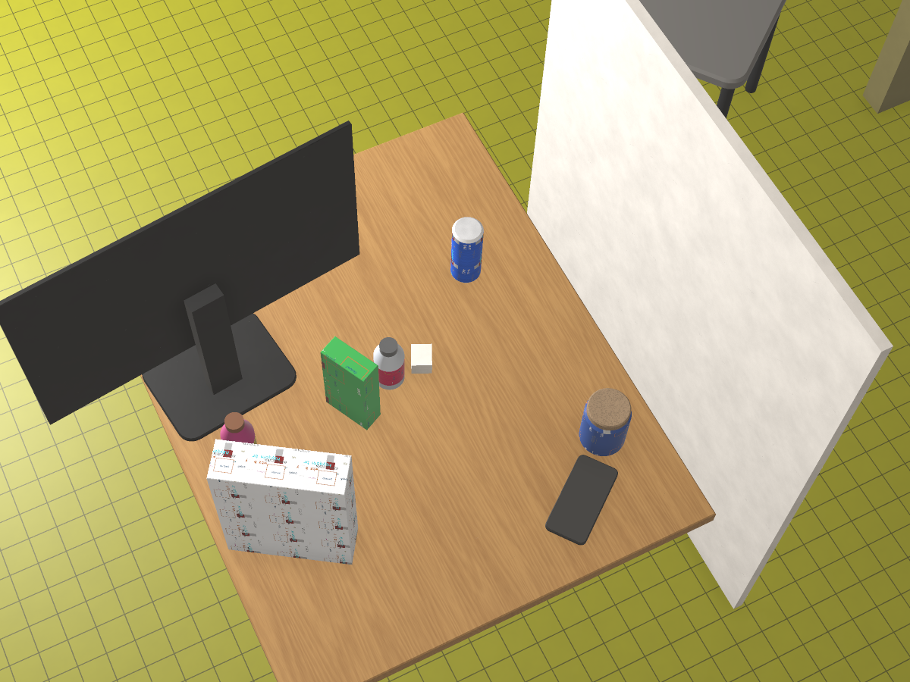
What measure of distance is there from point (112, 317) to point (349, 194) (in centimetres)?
40.7

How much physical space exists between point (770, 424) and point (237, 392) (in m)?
0.891

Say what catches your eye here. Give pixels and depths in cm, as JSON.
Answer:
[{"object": "box", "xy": [351, 383], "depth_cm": 228.8}, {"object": "block", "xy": [421, 358], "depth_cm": 243.8}]

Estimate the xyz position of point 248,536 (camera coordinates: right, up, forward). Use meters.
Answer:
(-0.316, -0.299, 2.232)

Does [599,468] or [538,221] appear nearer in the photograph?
[599,468]

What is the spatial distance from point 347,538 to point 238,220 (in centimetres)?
50.2

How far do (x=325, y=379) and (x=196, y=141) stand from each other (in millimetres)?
1341

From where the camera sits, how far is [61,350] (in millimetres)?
2102

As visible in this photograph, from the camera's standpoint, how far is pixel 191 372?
2.436 metres

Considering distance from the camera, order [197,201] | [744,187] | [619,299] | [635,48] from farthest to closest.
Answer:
[619,299], [635,48], [744,187], [197,201]

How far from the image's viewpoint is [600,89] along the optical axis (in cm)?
255.1

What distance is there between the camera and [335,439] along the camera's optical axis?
7.851 ft

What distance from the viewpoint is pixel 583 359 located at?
247.7cm

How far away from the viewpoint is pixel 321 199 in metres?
2.208

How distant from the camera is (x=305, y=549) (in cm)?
225.1

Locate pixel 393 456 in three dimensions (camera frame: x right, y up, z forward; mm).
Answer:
(-100, -189, 2380)

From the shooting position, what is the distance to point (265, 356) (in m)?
2.454

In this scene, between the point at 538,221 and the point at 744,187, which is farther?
the point at 538,221
